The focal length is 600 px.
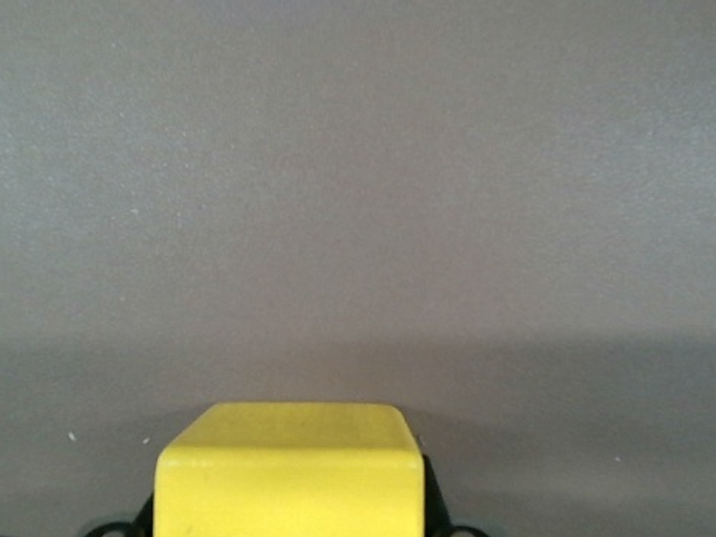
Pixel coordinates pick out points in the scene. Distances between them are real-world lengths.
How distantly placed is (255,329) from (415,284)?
0.043 m

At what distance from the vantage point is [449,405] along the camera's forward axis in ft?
0.510

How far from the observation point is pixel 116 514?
0.156m

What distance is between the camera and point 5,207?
0.510ft

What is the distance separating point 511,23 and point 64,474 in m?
0.167

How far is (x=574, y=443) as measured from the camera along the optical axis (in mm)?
155

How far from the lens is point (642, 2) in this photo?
0.505 feet

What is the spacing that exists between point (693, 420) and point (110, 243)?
0.159m

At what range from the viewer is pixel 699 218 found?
0.507 feet

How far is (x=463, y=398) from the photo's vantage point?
15.5 centimetres

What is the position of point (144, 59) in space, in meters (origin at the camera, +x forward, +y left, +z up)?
(0.155, 0.056, 0.055)

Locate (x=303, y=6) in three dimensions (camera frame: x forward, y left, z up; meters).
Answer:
(0.154, 0.014, 0.068)

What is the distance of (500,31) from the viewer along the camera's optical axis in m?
0.154

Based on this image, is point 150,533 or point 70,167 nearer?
point 150,533

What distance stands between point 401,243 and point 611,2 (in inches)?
3.23

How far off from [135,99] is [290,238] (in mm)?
55

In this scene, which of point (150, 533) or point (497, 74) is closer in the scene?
point (150, 533)

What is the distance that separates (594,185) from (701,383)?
5.8 centimetres

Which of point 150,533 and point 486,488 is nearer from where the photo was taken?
point 150,533

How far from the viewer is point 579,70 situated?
154 millimetres

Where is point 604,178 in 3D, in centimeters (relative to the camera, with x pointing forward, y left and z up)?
(15.5, -6.3, 2.3)
